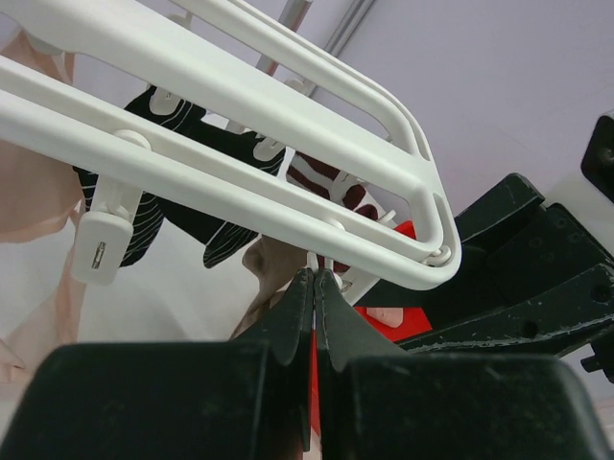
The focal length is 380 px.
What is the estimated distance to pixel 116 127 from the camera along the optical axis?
111 mm

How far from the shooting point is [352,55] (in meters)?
0.84

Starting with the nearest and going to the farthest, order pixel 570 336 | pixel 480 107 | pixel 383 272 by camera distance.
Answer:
pixel 383 272 < pixel 570 336 < pixel 480 107

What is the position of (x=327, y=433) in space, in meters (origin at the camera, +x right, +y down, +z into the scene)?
(0.003, 0.037, 0.067)

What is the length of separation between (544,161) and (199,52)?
729 mm

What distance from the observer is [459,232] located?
8.04 inches

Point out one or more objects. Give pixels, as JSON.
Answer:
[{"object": "white hanger", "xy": [288, 153]}, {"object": "small clip", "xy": [322, 261]}]

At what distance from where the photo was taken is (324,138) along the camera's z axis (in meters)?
0.16

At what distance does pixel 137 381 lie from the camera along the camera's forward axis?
32mm

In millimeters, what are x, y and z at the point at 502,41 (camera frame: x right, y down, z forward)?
(342, -340, 666)

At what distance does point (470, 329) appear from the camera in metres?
0.17

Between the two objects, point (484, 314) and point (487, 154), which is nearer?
point (484, 314)

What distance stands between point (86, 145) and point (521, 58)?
75.9cm

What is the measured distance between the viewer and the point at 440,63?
0.74 meters

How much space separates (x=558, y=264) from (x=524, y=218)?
0.03 m

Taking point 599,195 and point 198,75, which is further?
point 599,195

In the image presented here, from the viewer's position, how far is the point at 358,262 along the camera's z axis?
0.443 feet

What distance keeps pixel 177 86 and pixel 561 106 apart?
2.371 ft
